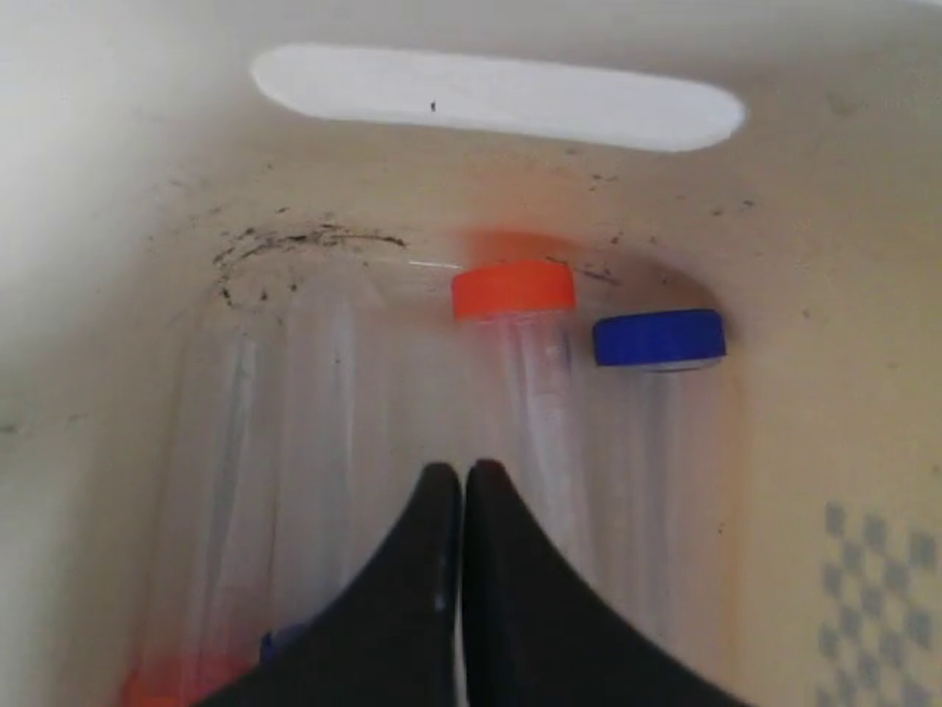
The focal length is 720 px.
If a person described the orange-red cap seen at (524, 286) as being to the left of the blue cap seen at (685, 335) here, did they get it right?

yes

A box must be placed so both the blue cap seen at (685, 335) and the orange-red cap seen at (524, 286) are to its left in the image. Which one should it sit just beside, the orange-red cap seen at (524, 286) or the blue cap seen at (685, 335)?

the blue cap

